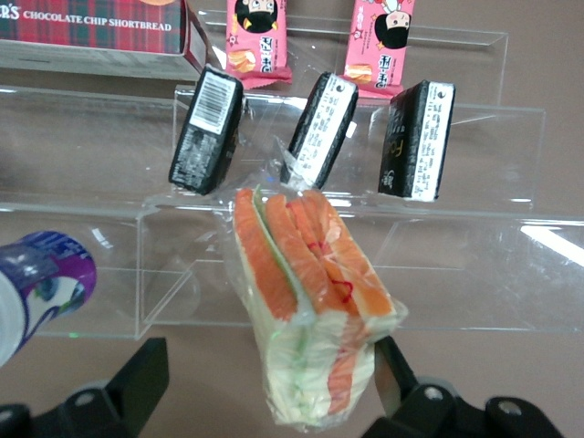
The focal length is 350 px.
Question: At which pixel can you see a sandwich, and how far away, in millimeters?
Answer: (310, 306), 126 mm

Question: what is distance of point (343, 325) to the camera
No need to be exact.
Answer: Close to 125 mm.

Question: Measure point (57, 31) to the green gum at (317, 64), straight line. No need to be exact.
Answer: I don't see any green gum in this image.

Question: Estimate how far from the lens point (400, 391) is. No need to be exact.
Answer: Approximately 104 mm.

